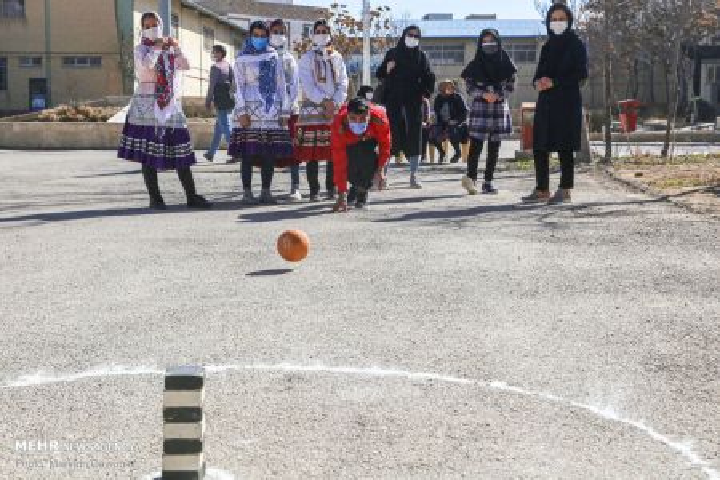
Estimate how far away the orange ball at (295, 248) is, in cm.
746.7
